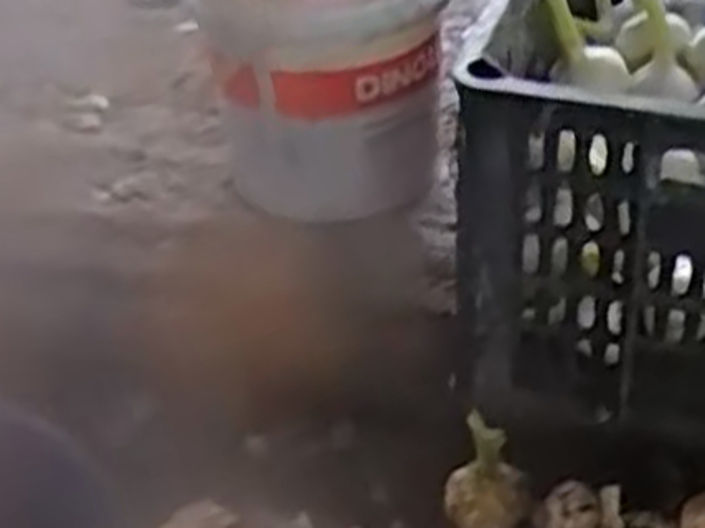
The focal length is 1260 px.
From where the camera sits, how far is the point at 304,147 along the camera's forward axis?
38.11 inches

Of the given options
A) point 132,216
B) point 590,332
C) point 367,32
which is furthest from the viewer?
point 132,216

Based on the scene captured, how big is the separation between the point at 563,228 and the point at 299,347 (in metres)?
0.461

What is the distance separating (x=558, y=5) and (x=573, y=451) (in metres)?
0.290

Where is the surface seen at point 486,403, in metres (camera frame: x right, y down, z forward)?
(0.082, 0.085, 0.766)

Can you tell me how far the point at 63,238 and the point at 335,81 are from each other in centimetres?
34.4

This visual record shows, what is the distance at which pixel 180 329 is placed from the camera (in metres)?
1.135

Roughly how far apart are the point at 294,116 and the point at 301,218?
140 millimetres

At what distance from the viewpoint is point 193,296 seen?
3.670 feet

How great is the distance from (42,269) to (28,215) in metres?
0.050

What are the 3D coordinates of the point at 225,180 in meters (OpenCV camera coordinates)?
(-0.105, -0.069, 1.042)

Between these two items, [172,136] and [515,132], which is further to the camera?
[172,136]

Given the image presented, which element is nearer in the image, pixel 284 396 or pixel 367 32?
pixel 367 32

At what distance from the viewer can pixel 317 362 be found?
42.66 inches

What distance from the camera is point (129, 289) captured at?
1123 millimetres

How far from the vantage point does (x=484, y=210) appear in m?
0.697

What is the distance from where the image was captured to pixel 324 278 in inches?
41.93

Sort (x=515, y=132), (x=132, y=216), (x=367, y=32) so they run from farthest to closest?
(x=132, y=216), (x=367, y=32), (x=515, y=132)

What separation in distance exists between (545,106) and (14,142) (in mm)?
730

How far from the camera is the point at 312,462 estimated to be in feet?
2.992

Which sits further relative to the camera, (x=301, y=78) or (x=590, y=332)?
(x=301, y=78)

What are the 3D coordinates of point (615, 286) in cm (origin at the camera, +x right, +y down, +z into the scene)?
(14.8, 1.2, 70.5)

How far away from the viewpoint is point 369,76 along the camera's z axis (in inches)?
34.54
